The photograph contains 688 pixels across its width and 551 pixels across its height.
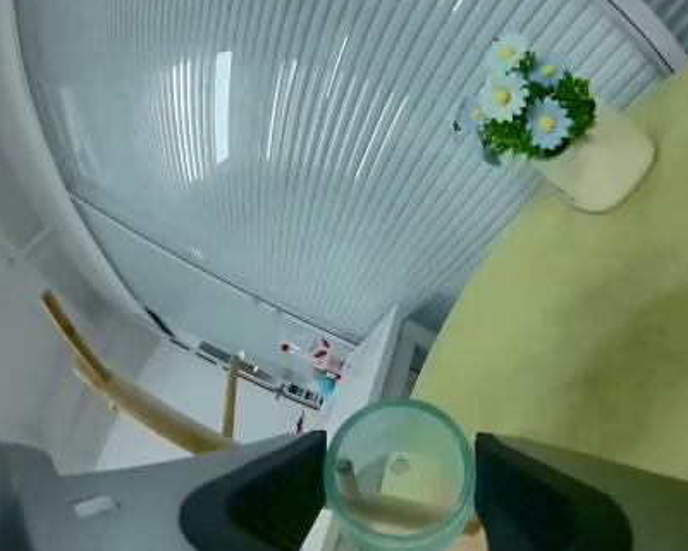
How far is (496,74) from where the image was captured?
141 millimetres

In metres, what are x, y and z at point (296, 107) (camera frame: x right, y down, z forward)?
(-0.093, -0.295, 0.437)

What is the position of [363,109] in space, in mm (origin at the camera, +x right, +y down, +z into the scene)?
(22, -271, 396)

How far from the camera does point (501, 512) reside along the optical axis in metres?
0.049

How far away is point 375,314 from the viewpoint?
0.805m

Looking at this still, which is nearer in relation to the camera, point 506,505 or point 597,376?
point 506,505

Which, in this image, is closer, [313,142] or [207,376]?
[313,142]

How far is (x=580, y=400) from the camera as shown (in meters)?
0.123

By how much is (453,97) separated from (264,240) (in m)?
0.583

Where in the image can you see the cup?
[437, 455]

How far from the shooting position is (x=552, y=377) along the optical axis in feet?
0.520

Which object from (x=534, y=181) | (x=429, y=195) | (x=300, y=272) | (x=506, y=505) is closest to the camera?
(x=506, y=505)

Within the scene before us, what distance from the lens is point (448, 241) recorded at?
515mm

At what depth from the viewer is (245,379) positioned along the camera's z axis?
2.617 metres

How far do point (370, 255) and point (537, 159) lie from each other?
0.454 m

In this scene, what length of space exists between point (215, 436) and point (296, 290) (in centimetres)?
72.1

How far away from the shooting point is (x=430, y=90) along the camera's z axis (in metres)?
0.333

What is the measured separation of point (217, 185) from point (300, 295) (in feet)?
1.352
